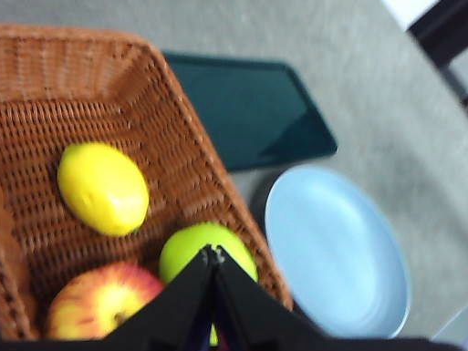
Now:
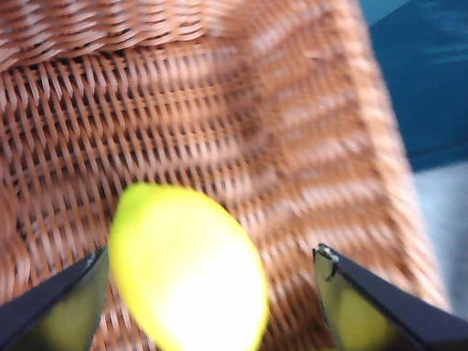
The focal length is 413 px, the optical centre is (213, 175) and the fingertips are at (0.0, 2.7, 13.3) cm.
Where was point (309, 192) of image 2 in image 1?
[167, 168]
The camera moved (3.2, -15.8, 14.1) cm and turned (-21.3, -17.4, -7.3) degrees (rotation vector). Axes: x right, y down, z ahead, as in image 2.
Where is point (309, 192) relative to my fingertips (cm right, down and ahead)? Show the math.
Same point in image 1: (167, 168)
Lens distortion: small
With the camera's turn undone = (167, 168) rotated by (21.3, 17.4, 7.3) degrees = (308, 6)
Shift in y = 6 - 192 = -186 px
Pixels from centre = 6 - 175 = -169 px
Depth = (focal length * move down - pixels from centre * move ahead) / shift = (413 * (-15.8) - (-169) * 14.1) / (-186) = (-6525.4 - (-2382.9)) / (-186) = -4142.5 / (-186) = 22.3 cm
Right of the camera = (x - centre x) * depth / focal length = (309 - 213) * 22.3 / 413 = 5.2 cm
Down from the camera = (y - centre y) * depth / focal length = (192 - 175) * 22.3 / 413 = 0.9 cm
From the fingertips = (right, down, depth) - fingertips = (5.2, 0.9, 22.3) - (0.0, 2.7, 13.3) = (5.2, -1.8, 9.0) cm
Between the fingers? no
